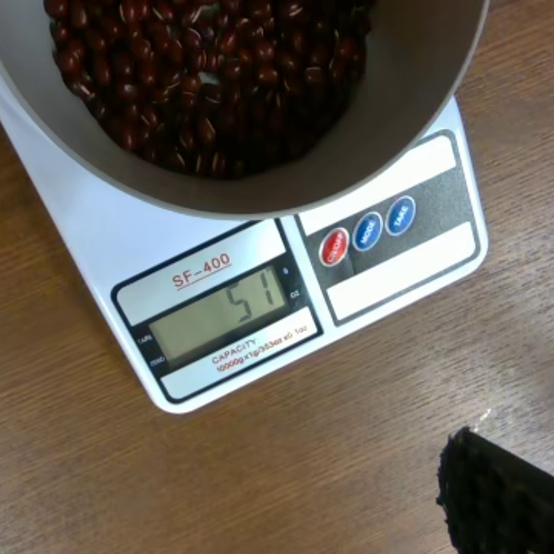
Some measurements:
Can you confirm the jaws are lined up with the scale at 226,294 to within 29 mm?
yes
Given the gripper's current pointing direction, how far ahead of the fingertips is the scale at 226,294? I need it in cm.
about 9.8 cm
